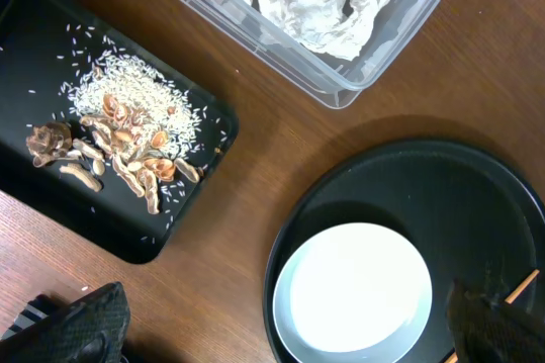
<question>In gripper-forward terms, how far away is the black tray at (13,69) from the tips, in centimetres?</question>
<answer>27.3 centimetres more.</answer>
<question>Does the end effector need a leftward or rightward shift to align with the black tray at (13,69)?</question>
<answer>That's left.</answer>
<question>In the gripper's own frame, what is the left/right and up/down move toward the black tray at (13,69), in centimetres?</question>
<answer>It's 27.9 centimetres to the left and 3.1 centimetres up in the gripper's frame.</answer>
